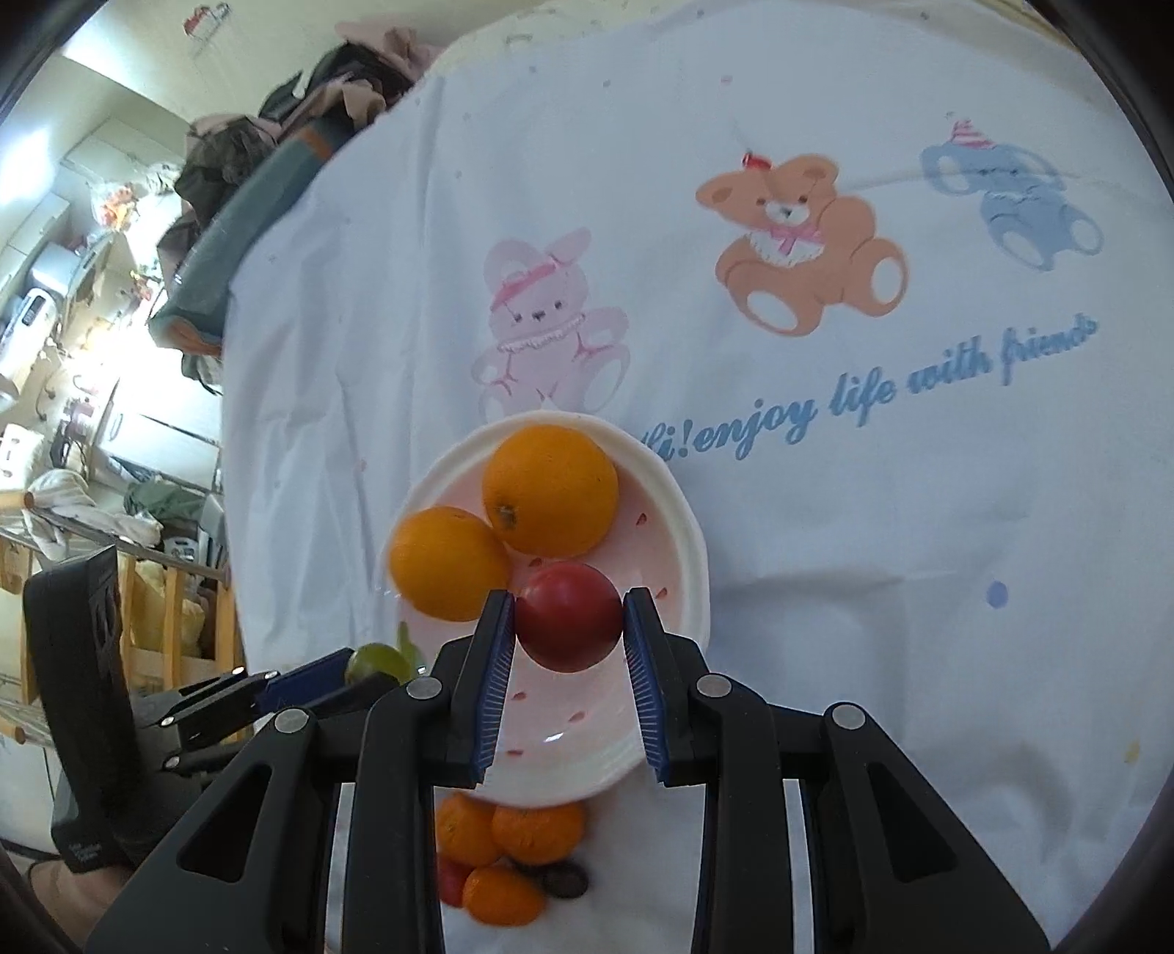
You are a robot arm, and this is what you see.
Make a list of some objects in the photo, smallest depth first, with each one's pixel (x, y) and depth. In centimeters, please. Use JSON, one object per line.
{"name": "red fruit", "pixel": [569, 614], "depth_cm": 11.5}
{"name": "orange fruit", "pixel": [542, 836], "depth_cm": 15.8}
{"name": "orange fruit", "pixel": [463, 823], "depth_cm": 17.8}
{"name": "orange fruit", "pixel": [550, 491], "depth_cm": 18.6}
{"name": "pink plate", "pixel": [563, 738], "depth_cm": 19.3}
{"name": "orange fruit", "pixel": [445, 561], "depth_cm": 20.3}

